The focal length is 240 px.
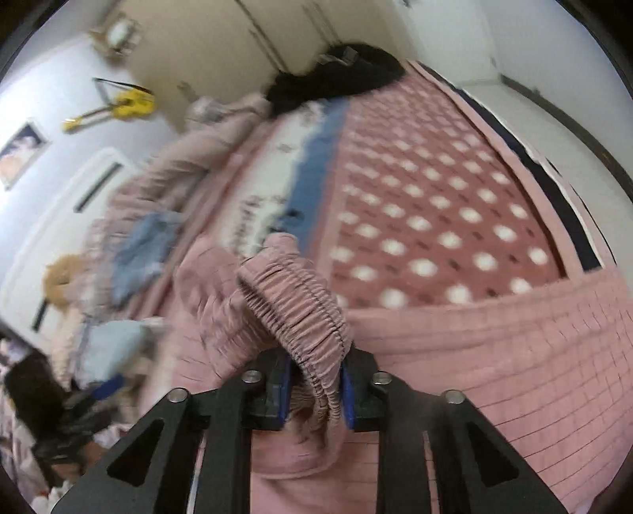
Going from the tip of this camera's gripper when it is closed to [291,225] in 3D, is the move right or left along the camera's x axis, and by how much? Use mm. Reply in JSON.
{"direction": "left", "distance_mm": 30}

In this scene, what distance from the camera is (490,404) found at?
108mm

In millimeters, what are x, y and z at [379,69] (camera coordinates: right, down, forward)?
(218, -636, 562)

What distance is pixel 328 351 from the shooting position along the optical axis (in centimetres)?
9.3

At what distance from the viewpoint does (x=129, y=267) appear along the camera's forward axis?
54.6cm

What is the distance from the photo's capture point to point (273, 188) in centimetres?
46.7

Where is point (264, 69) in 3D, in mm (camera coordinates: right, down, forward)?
(-347, -1495, 1348)

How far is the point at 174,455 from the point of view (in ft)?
0.14

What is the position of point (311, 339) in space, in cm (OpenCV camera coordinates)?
(0.0, 2.8, 9.4)

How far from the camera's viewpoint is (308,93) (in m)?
0.75

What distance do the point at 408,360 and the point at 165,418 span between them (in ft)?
0.51

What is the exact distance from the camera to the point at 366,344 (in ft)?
0.59

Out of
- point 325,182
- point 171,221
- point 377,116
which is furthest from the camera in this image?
point 171,221

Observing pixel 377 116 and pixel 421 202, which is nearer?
pixel 421 202

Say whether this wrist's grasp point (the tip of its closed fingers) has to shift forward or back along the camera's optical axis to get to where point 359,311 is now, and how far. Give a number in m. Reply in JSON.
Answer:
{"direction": "forward", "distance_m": 0.079}

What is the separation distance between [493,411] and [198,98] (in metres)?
2.42

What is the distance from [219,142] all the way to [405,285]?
892 millimetres

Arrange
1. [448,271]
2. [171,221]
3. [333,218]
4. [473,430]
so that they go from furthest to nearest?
[171,221], [333,218], [448,271], [473,430]

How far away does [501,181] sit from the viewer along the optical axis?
8.34 inches

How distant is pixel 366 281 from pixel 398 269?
0.110 feet

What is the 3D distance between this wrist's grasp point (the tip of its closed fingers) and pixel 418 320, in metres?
0.09

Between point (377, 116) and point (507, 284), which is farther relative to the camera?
point (377, 116)

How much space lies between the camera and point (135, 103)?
135.6cm

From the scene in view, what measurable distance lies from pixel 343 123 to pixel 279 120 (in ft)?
1.46

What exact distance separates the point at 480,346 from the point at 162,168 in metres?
0.96

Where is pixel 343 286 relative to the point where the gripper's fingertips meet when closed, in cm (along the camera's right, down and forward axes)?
(3.1, -1.9, 11.3)

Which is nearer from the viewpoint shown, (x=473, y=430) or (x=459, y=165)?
(x=473, y=430)
